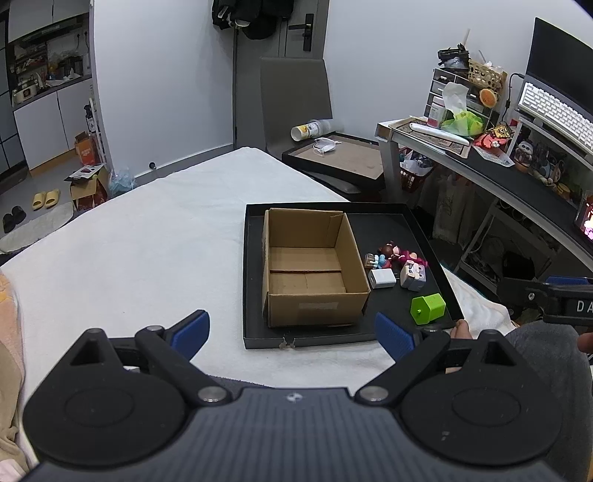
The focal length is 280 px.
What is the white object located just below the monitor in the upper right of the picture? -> It is a computer keyboard.
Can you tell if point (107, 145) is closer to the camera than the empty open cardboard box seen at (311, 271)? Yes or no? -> no
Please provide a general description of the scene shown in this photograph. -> The photograph shows an indoor living space in which a black tray rests on a white-covered surface, holding an open cardboard box, small figures and a green block. A cluttered desk stands on the right, a grey chair is near a door in the background, and a kitchen area is visible on the left. Part of a black gripper with blue pads occupies the foreground.
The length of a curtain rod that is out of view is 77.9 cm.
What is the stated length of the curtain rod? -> The stated length of the curtain rod is 77.9 cm.
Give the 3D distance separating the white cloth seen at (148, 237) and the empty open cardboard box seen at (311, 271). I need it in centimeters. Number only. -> 37.1
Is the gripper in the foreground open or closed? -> It is open.
